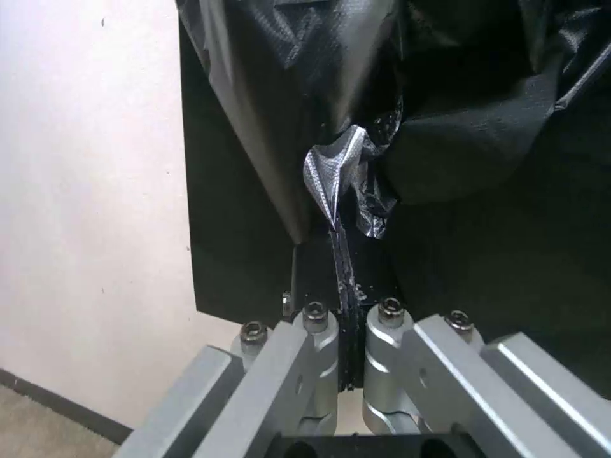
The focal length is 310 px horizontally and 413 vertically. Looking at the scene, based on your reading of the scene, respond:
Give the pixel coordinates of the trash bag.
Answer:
[344,172]

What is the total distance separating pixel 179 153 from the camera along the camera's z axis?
1.262ft
